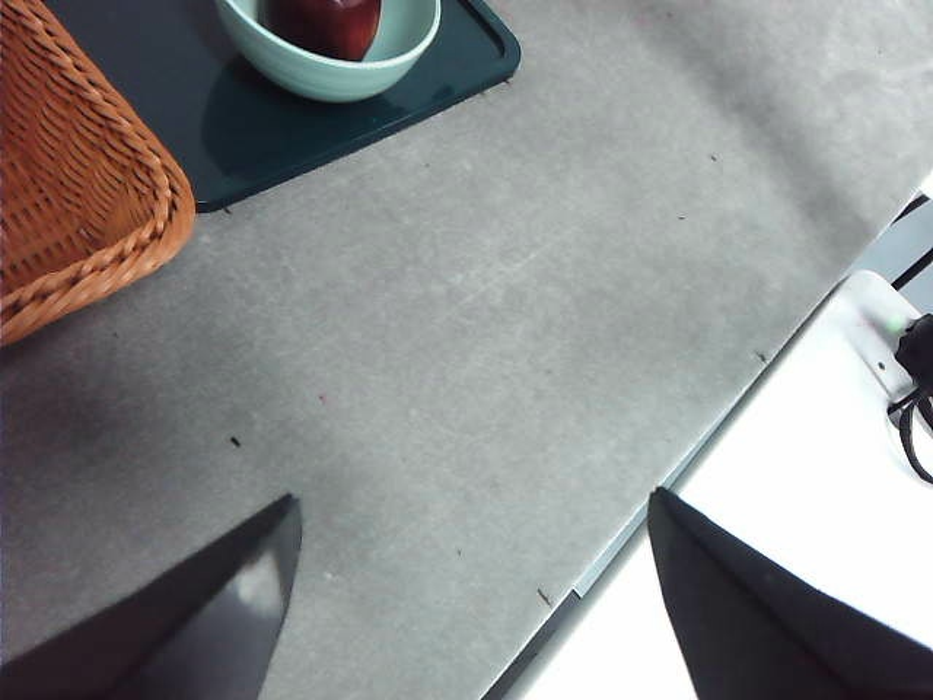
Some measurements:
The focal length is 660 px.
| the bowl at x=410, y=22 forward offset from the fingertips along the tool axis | 31.8 cm |
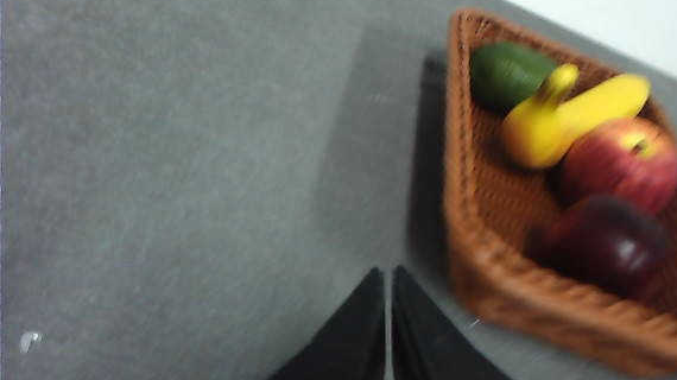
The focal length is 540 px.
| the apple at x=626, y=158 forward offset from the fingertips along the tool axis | 21.2 cm |
